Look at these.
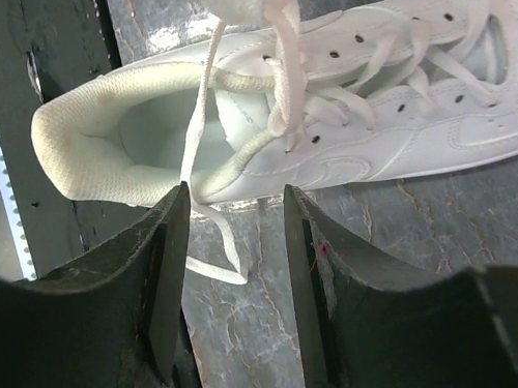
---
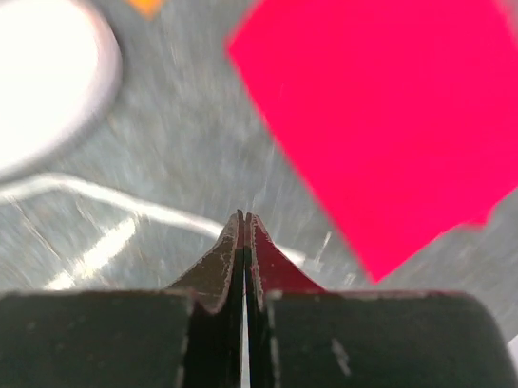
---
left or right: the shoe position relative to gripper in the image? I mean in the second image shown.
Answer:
left
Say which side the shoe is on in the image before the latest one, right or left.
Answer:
right
